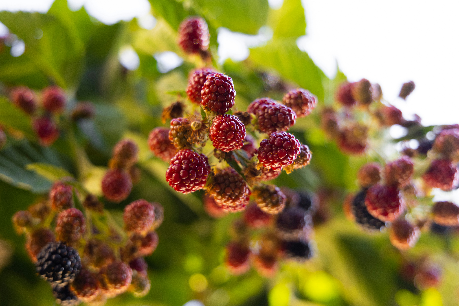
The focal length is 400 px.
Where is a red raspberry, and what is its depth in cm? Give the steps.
Location: (187, 171)
Edges: (174, 188), (201, 154)
Size in pixels = √((201 - 174)² + (188 - 154)²) = 43 px
True size ≈ 1.7 cm
Depth = focal length · true size / size in pixels = 400 · 1.7 / 43 = 15.8 cm
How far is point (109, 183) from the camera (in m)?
0.223
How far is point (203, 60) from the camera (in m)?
0.217
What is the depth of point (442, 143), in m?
0.219
